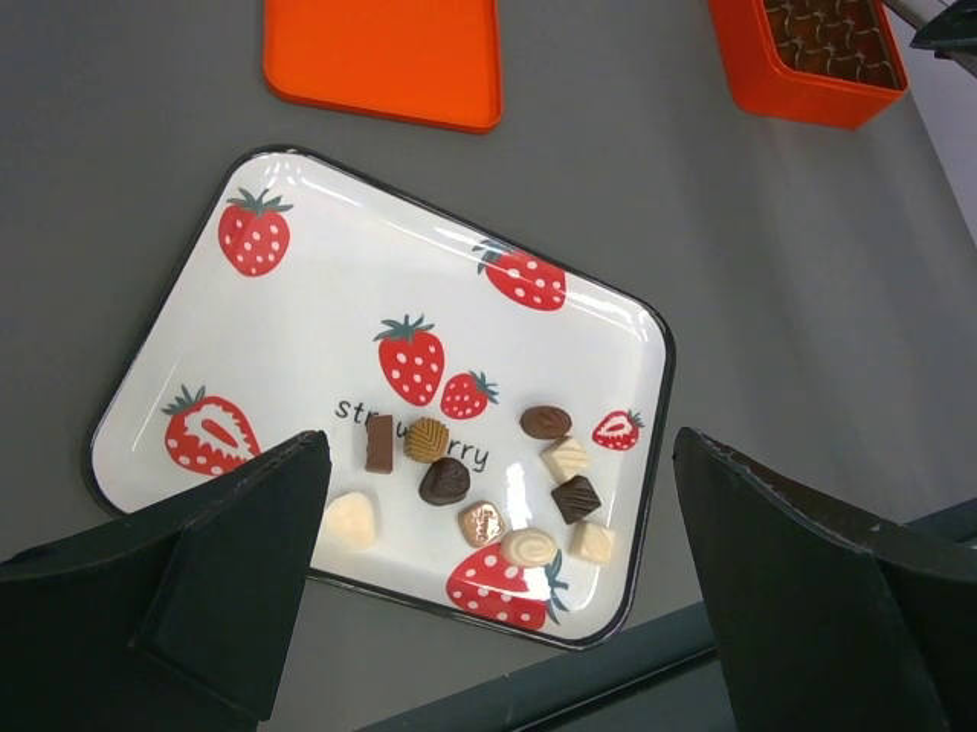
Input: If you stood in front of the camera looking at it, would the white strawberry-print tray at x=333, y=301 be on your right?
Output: yes
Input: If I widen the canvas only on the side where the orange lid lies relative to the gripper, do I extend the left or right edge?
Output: left
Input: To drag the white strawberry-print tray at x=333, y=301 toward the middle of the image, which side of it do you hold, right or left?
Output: right
